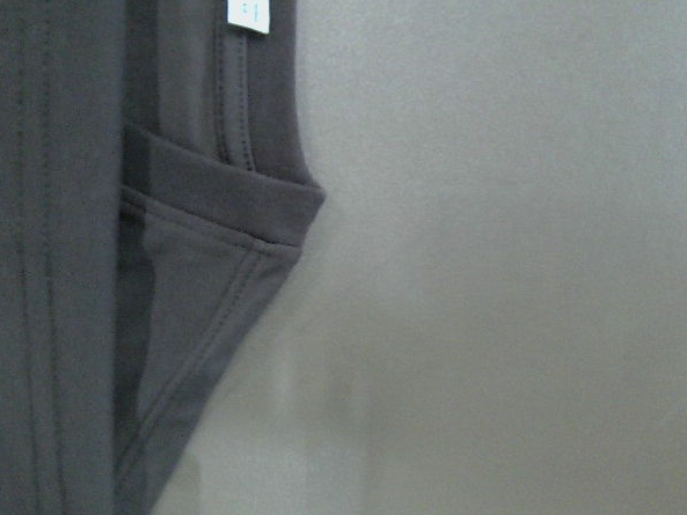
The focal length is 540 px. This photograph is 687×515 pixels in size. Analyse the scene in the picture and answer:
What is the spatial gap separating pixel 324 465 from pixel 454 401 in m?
0.049

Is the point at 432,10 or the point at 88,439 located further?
the point at 432,10

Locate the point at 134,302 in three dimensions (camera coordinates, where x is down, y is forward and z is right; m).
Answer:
(0.013, 0.152, -0.059)

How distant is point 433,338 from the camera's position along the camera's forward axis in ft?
0.590

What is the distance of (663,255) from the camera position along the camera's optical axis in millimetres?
205

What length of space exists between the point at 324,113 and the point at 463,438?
4.67 inches

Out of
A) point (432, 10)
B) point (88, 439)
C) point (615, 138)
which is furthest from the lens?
point (615, 138)

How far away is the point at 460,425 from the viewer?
0.184m

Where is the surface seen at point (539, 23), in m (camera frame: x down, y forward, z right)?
(-0.081, 0.185, 0.068)

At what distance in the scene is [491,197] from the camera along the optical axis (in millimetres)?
183

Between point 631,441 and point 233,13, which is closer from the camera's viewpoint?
point 233,13

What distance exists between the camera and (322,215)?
0.550ft

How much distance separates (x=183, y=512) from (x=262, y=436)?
0.102ft

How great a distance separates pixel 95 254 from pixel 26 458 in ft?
0.190

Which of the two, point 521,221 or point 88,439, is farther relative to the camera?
point 521,221

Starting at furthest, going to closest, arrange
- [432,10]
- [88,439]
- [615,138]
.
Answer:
[615,138], [432,10], [88,439]

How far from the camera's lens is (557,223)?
0.627 feet

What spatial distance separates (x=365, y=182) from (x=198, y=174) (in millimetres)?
51

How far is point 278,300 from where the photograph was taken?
16.5cm

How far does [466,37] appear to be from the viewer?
7.00 inches

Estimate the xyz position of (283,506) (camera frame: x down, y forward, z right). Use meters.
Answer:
(0.078, 0.169, -0.019)

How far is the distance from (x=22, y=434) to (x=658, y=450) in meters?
0.222

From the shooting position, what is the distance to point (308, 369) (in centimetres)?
16.9
